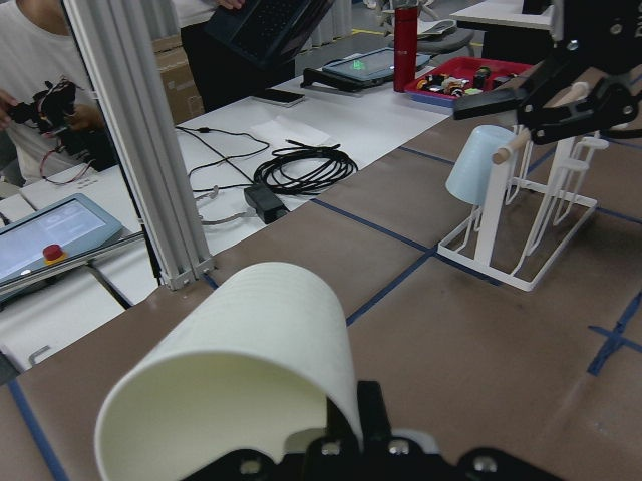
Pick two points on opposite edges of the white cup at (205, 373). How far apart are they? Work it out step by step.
Real size: about 7.3 cm
Opposite edges: (113, 389), (349, 349)
Size in pixels = sqrt((349 - 113)^2 + (389 - 349)^2) = 239 px
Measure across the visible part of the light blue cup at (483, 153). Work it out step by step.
Real size: about 9.8 cm
Opposite edges: (461, 200), (496, 126)
Size in pixels = sqrt((496 - 461)^2 + (200 - 126)^2) = 82 px
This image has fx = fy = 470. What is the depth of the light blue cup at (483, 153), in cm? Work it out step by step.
Distance from the camera = focal length * real size / size in pixels = 470 * 9.8 / 82 = 56.2 cm
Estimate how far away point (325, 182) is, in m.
0.955
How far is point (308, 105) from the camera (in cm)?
133.9
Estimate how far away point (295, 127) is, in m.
1.209
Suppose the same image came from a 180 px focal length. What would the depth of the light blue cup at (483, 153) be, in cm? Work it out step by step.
Distance from the camera = focal length * real size / size in pixels = 180 * 9.8 / 82 = 21.5 cm
